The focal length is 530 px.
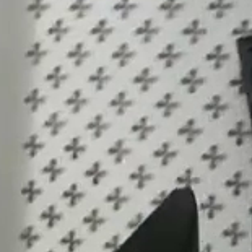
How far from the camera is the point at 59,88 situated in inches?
7.35

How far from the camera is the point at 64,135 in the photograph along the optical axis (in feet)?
0.610

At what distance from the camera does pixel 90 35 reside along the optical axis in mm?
182

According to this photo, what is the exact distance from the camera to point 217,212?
6.64 inches

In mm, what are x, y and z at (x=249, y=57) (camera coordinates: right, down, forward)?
(37, -20, 154)

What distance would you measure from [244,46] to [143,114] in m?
0.041

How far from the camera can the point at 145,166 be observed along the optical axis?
0.176 m

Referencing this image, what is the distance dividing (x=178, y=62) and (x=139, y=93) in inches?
0.66

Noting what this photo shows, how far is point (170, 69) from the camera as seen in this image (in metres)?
0.173

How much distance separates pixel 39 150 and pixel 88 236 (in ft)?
0.114

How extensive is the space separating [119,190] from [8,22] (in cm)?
7.2

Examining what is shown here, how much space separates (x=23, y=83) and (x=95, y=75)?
0.027 metres

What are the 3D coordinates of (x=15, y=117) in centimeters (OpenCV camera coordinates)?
(-3.9, -0.3, 19.2)

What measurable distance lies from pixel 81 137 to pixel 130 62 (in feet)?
0.101

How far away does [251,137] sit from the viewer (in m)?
0.164

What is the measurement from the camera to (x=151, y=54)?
6.86 inches

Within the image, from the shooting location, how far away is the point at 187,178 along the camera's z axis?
171mm

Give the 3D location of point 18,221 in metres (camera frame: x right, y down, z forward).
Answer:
(-0.038, 0.034, 0.192)
